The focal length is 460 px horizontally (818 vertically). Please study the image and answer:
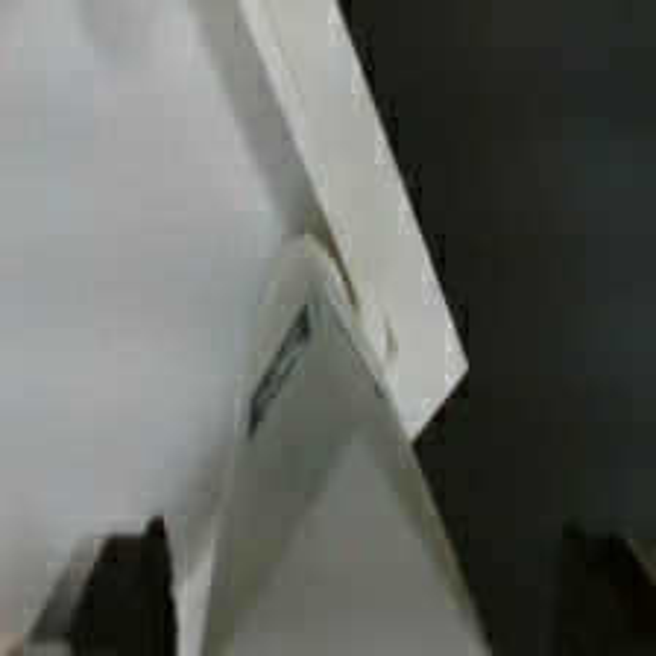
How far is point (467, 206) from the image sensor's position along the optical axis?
0.202 metres

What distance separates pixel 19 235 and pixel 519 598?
24.1 cm

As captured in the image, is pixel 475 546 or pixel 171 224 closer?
pixel 171 224

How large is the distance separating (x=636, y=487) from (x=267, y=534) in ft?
0.750

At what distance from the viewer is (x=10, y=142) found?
0.580 ft

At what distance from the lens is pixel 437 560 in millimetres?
69

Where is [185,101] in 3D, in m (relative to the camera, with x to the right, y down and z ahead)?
(-0.058, -0.049, 0.182)

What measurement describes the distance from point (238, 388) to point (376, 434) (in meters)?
0.135

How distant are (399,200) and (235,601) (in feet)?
0.395

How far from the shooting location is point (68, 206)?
182mm

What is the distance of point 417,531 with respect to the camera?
0.220 feet

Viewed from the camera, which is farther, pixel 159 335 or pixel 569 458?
pixel 569 458

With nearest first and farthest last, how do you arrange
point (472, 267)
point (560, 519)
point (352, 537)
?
1. point (352, 537)
2. point (472, 267)
3. point (560, 519)

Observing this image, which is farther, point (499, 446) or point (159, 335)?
point (499, 446)

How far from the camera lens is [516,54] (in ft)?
0.644

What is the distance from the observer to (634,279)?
21.6cm

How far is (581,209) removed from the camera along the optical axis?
208 mm

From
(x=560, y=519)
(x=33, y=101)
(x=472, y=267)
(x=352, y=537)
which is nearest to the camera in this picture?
(x=352, y=537)

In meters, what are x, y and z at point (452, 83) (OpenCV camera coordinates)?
(0.050, -0.056, 0.194)

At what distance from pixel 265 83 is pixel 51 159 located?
84 mm

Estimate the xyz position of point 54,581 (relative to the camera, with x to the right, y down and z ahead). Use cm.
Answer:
(-12.0, 6.3, 20.0)

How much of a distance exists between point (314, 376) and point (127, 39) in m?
0.133

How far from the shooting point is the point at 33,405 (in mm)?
190
